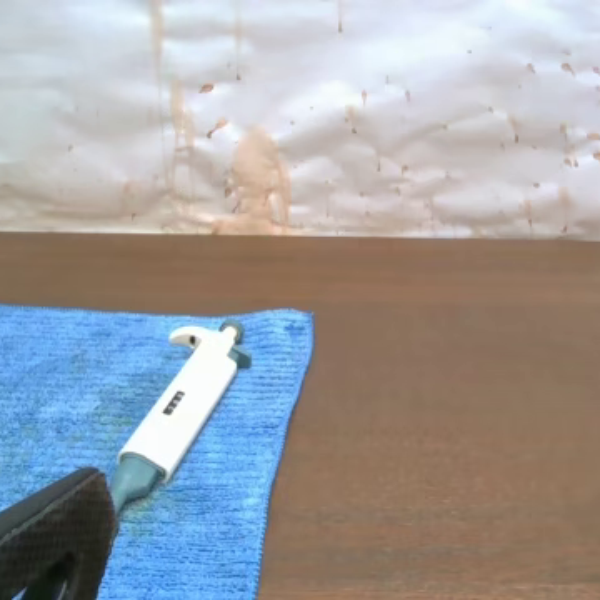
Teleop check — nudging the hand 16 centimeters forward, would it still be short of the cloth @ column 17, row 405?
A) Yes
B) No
A) Yes
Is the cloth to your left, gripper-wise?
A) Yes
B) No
A) Yes
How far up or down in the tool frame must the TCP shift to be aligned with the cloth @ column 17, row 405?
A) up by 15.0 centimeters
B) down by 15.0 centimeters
B) down by 15.0 centimeters
